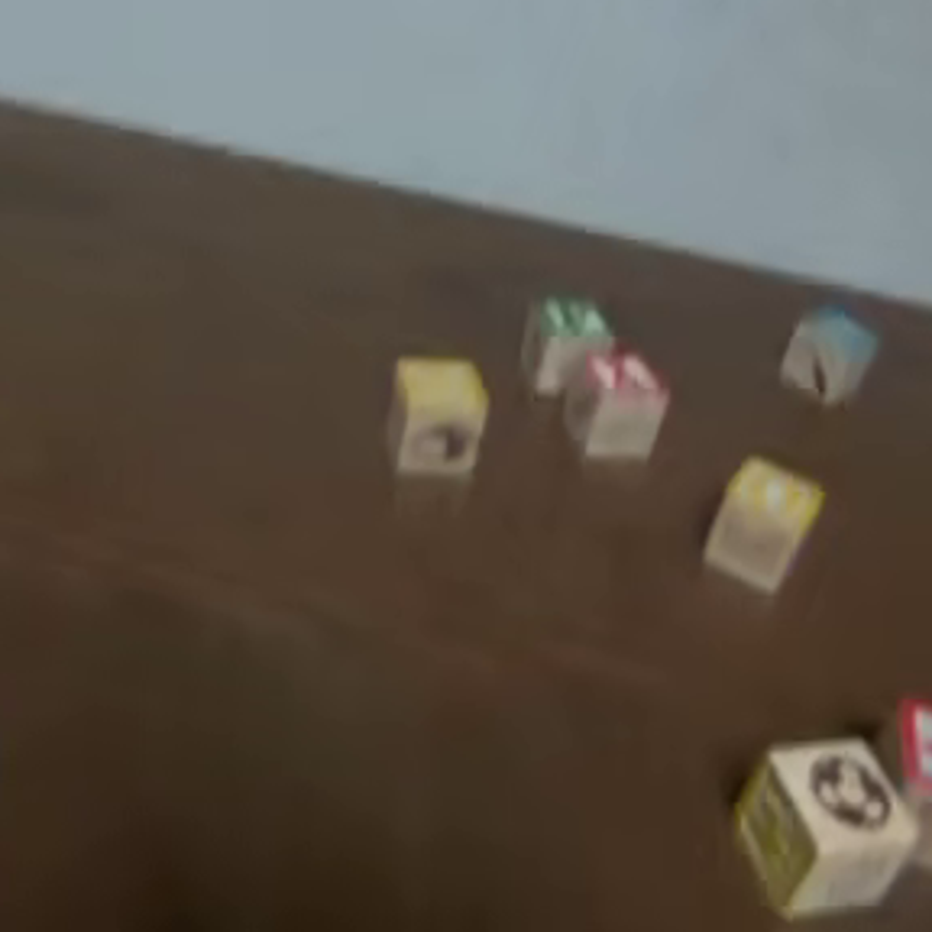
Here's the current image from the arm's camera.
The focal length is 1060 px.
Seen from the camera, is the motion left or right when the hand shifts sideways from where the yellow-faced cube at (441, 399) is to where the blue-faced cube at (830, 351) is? right
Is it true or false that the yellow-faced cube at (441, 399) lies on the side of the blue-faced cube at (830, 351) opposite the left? false
